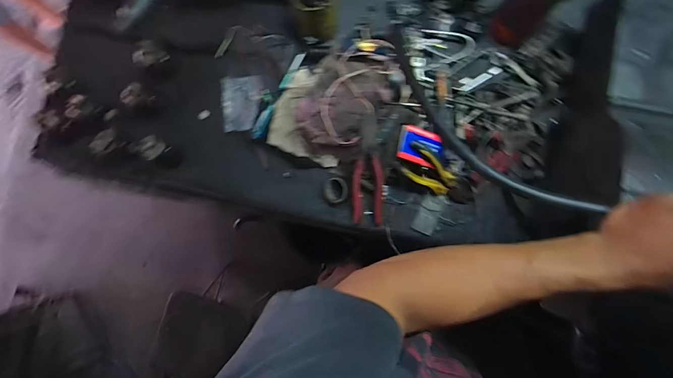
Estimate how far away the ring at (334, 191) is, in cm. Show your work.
Opposite edges: (335, 176), (335, 205)
Real size parallel to the image plane ≈ 5.2 cm
Size in the image = 205 - 176 = 29 px
Focal length ≈ 350 px
Depth = focal length × real size / size in the image = 350 × 5.2 / 29 = 62.8 cm
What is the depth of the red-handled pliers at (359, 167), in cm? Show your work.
Opposite edges: (365, 115), (361, 222)
Real size parallel to the image plane ≈ 19.1 cm
Size in the image = √((365 - 361)² + (222 - 115)²) = 107 px
Depth = focal length × real size / size in the image = 350 × 19.1 / 107 = 62.5 cm
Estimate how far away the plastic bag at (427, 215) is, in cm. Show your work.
Opposite edges: (442, 195), (423, 234)
Real size parallel to the image plane ≈ 7.9 cm
Size in the image = √((442 - 423)² + (234 - 195)²) = 43 px
Depth = focal length × real size / size in the image = 350 × 7.9 / 43 = 64.3 cm
